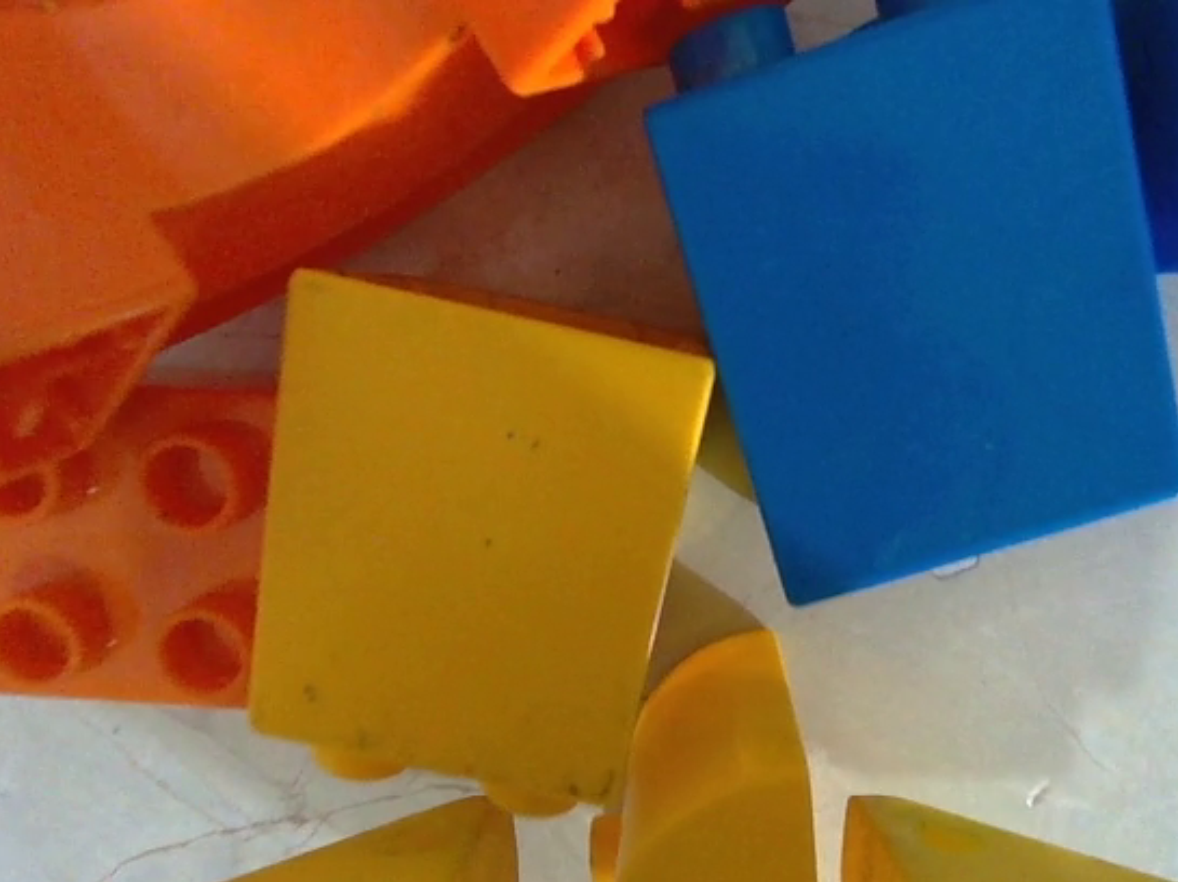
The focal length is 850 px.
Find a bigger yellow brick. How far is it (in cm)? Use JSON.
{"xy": [478, 563], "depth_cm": 6.6}
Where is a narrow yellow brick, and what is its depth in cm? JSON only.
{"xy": [727, 738], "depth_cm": 7.8}
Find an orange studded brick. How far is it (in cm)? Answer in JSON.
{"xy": [122, 571], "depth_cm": 7.8}
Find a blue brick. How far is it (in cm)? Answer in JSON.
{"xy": [921, 284], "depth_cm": 6.0}
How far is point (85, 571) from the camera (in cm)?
7.9
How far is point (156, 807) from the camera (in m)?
0.108
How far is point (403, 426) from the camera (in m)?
0.063
